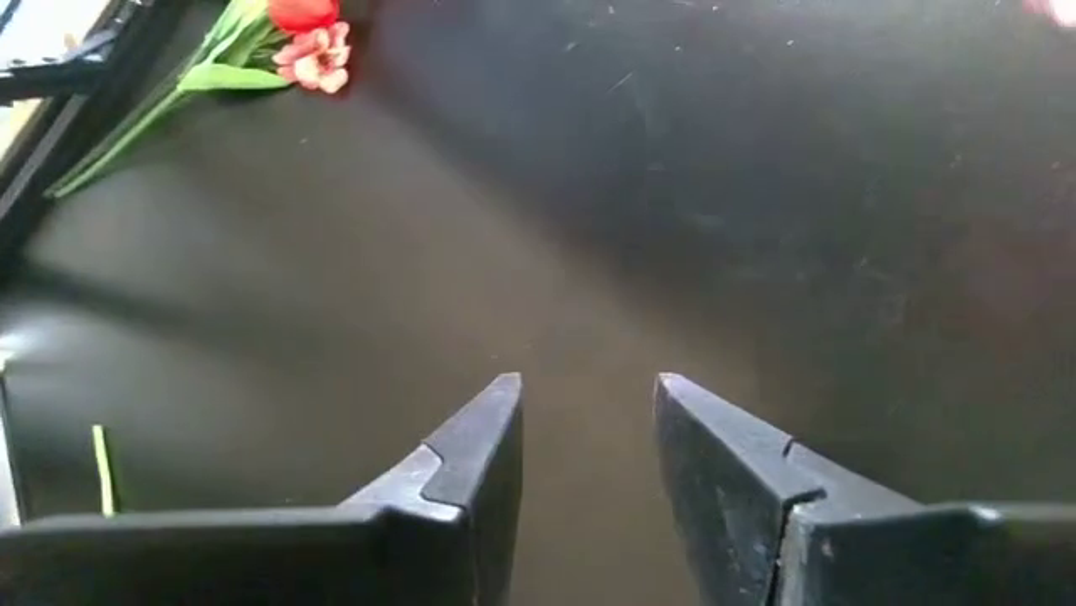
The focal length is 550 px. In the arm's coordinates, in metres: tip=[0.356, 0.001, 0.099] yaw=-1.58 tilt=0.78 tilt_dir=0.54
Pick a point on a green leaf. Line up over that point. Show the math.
Green leaf: at (210, 76)
Where the gripper would land: (709, 424)
Gap right in the picture: about -0.309 m
Gap up in the picture: about 0.239 m
Picture right, in the arm's axes = (cos(yaw), sin(yaw)) = (cos(-1.58), sin(-1.58)) = (-0.009, -1.000)
Picture up, in the arm's axes = (-sin(yaw), cos(yaw)) = (1.000, -0.009)
Move = gap right * picture right + gap up * picture up = -0.309 * (-0.009, -1.000) + 0.239 * (1.000, -0.009) = (0.242, 0.307) m
New position = tip + move = (0.356, 0.001) + (0.242, 0.307) = (0.598, 0.308) m
Length of the move = sqrt(0.242^2 + 0.307^2) = 0.391 m
Lined up to begin with (within 0.02 m)? 0.391 >= 0.02, so no
